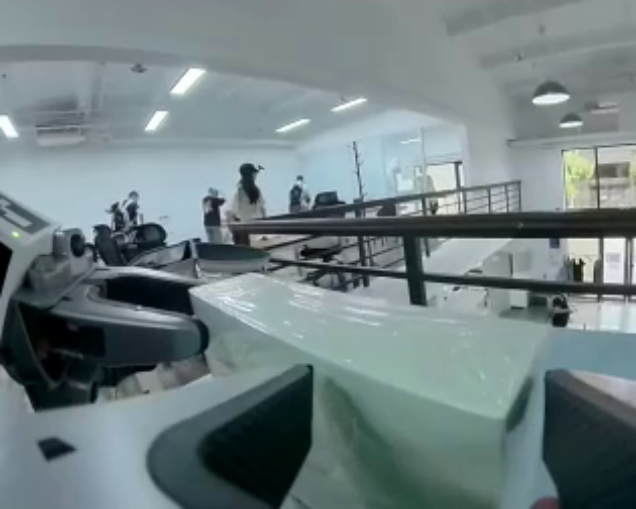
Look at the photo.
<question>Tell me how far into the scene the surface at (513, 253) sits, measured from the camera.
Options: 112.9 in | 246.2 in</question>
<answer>246.2 in</answer>
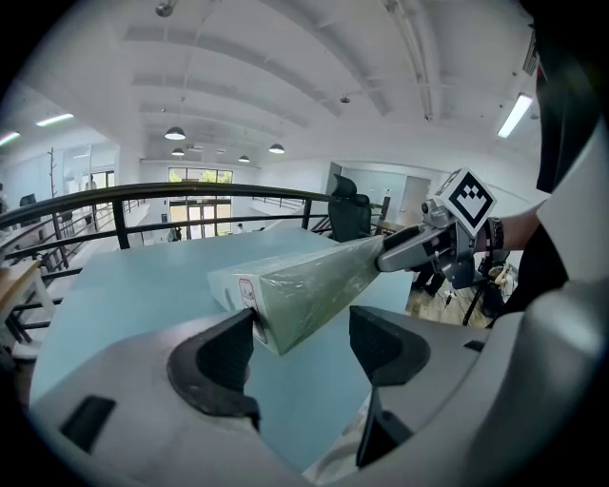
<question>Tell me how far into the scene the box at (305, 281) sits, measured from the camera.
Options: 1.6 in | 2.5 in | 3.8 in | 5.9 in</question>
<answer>3.8 in</answer>
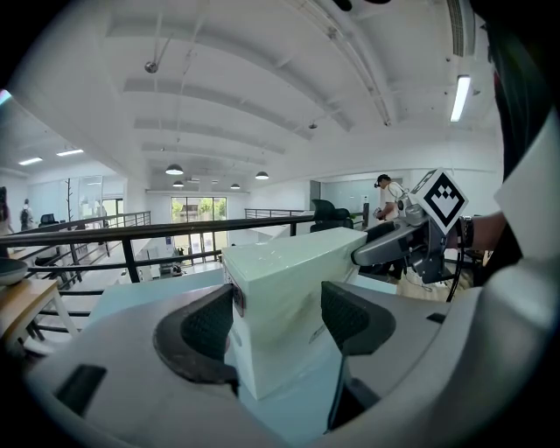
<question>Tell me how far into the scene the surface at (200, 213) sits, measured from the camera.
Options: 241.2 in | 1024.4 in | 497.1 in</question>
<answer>241.2 in</answer>
